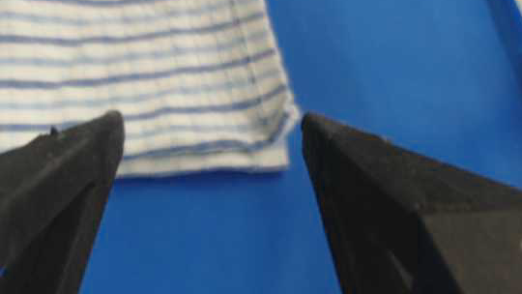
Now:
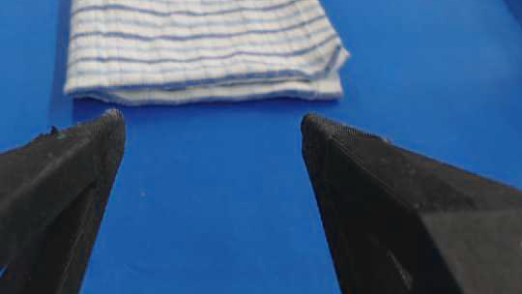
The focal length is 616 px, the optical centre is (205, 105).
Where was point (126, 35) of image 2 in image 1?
[22, 83]
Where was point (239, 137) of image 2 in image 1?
[159, 234]
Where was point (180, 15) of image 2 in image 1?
[94, 44]
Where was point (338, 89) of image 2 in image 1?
[283, 160]
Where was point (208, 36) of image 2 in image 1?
[129, 78]
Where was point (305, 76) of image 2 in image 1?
[244, 147]
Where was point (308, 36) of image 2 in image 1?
[253, 80]
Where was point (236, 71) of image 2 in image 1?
[158, 145]
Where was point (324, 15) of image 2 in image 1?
[274, 50]
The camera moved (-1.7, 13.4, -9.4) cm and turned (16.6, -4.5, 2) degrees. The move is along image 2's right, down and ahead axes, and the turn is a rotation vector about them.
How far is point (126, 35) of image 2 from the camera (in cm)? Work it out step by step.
Same point in image 1: (22, 83)
Lens distortion: small
Corrected for the turn = (22, 83) rotated by (-16.6, 4.5, -2) degrees = (71, 269)
Disparity in y = 269 - 35 = 234 px
Pixels from centre = 269 - 105 = 164 px
Depth = (focal length · move down - pixels from centre · move ahead) / disparity = (616 · 13.4 - 164 · (-9.4)) / 234 = (8254.4 - (-1541.6)) / 234 = 9796 / 234 = 41.9 cm
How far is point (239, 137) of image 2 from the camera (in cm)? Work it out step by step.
Same point in image 1: (159, 234)
Lens distortion: small
Corrected for the turn = (159, 234) rotated by (-16.6, 4.5, -2) degrees = (214, 439)
Disparity in y = 439 - 137 = 302 px
Pixels from centre = 439 - 105 = 334 px
Depth = (focal length · move down - pixels from centre · move ahead) / disparity = (616 · 13.4 - 334 · (-9.4)) / 302 = (8254.4 - (-3139.6)) / 302 = 11394 / 302 = 37.7 cm
